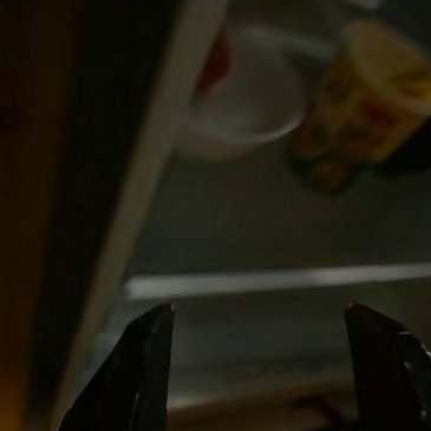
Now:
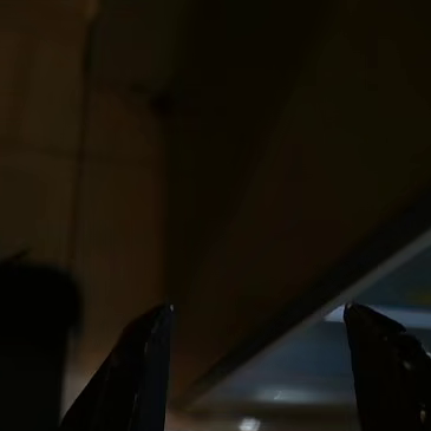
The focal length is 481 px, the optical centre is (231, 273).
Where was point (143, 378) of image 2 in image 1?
on the gripper
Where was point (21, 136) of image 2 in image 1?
out of view
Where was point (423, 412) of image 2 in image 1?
on the gripper
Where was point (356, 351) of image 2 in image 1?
on the gripper
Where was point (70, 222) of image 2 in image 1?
out of view
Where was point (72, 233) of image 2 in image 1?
out of view
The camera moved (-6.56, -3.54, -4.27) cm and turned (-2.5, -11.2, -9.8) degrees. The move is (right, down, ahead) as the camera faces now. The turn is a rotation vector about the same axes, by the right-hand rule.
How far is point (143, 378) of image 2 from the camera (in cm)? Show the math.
Match in image 1: it moves with the camera, so can't triangulate
Estimated depth ≈ 8.0 cm
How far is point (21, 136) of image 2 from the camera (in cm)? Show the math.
Match in image 1: out of view, so can't triangulate
Estimated depth ≈ 79.5 cm
